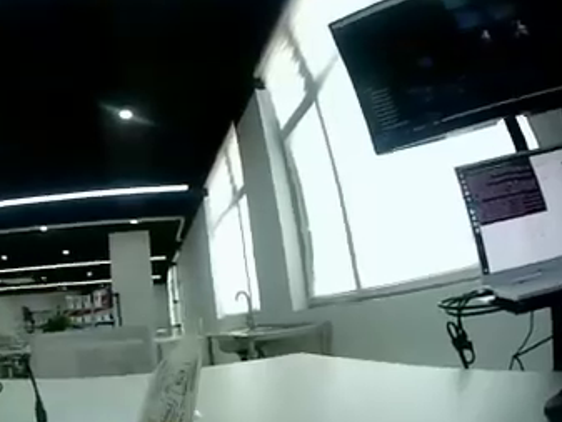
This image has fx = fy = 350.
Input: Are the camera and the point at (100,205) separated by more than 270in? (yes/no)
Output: No
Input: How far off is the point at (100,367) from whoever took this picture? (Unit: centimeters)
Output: 96.2cm
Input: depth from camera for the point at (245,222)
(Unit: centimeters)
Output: 331.5cm
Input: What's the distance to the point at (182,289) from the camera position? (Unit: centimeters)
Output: 489.2cm
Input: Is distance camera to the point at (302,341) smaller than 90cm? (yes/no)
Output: No
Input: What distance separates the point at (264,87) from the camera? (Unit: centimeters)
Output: 272.9cm
